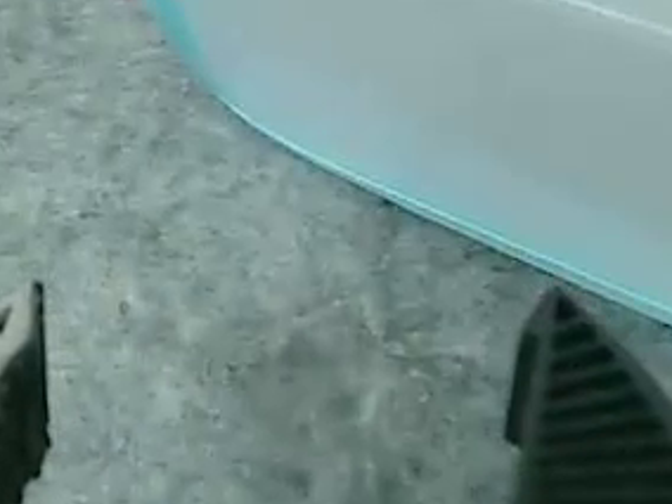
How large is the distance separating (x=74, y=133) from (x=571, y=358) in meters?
0.173

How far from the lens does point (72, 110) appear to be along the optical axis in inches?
10.42

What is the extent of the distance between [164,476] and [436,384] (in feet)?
0.204

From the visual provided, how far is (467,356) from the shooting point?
0.805ft

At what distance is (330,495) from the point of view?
0.232m

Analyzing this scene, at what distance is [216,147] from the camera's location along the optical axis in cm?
26.3

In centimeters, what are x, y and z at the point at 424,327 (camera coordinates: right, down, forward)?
(1.9, 1.7, 24.8)

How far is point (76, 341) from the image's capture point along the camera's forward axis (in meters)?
0.241

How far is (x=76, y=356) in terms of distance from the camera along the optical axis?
24.0 cm

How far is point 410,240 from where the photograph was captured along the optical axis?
256mm

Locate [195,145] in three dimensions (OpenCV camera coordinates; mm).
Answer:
(-35, -26, 263)

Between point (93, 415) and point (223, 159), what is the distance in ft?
0.228

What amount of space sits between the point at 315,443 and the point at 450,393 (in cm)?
3.1

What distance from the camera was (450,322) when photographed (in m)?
0.249

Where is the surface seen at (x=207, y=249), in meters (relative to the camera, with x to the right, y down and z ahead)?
(-0.030, 0.000, 0.252)

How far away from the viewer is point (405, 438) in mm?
238

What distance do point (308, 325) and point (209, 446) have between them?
0.035 metres
